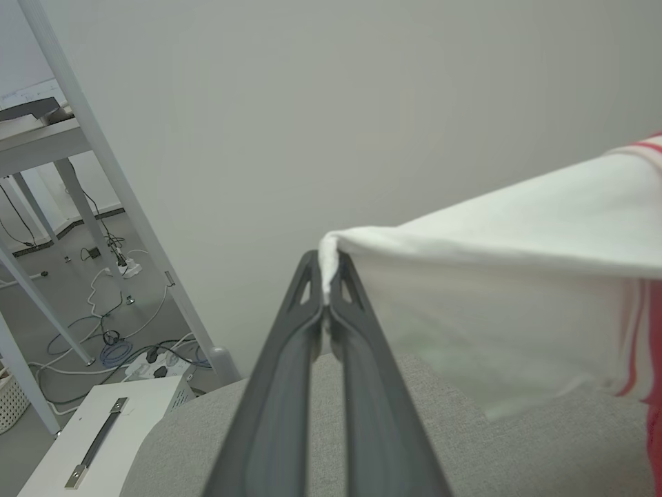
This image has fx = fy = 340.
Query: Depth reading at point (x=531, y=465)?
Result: Roughly 12.4 in.
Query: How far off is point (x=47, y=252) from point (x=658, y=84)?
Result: I'd say 122.4 in.
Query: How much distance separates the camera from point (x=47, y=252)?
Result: Its depth is about 88.6 in.
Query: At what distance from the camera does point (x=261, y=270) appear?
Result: It's roughly 25.4 in from the lens.
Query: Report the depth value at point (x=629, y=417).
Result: Depth: 13.1 in.
